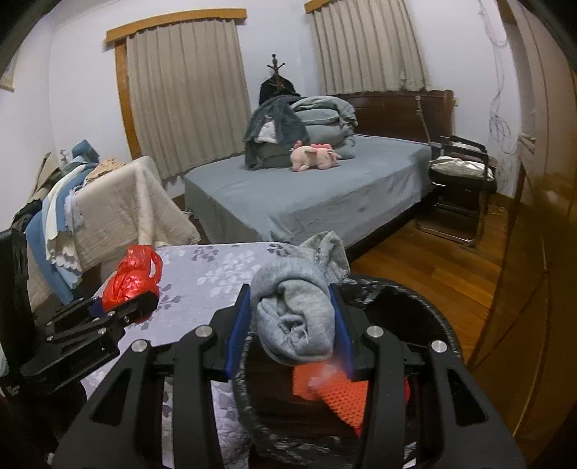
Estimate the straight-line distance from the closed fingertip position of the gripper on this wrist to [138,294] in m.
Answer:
0.133

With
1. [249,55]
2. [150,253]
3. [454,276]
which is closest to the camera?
[150,253]

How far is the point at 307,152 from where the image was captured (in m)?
1.279

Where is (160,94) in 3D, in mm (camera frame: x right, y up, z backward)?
(-1490, 1630, -1830)

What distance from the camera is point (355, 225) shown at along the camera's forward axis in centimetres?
109.1

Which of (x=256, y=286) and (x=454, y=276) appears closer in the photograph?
(x=256, y=286)

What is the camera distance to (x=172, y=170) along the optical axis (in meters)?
2.323

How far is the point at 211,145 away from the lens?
248.2 centimetres

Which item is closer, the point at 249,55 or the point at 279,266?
the point at 279,266

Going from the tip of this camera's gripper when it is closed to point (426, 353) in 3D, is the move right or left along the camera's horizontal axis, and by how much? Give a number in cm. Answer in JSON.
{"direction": "right", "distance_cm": 5.0}

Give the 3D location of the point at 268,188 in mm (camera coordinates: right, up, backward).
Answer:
(-107, 241, -1096)

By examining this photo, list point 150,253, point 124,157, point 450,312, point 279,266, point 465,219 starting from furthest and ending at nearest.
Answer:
point 124,157 > point 465,219 > point 450,312 > point 150,253 > point 279,266

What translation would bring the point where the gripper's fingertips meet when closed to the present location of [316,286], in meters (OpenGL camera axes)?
(0.012, 0.012, 0.025)

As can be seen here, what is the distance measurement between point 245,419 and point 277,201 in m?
0.814

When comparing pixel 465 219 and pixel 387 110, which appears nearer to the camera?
pixel 465 219

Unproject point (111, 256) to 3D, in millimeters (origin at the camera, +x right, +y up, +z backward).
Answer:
(-664, -74, -622)

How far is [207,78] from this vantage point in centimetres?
205.8

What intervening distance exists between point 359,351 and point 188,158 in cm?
281.2

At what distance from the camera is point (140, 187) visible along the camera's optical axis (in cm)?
60.0

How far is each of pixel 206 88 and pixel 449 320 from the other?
10.212ft

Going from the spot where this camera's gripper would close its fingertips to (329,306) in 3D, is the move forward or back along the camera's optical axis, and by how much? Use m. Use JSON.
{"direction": "back", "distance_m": 0.033}

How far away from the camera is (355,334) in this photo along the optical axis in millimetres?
76

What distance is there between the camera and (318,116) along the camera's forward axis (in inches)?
53.33

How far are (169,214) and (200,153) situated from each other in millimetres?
2048

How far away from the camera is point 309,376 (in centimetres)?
34.3

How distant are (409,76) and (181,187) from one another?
2.946m

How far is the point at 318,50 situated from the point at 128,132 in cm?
266.1
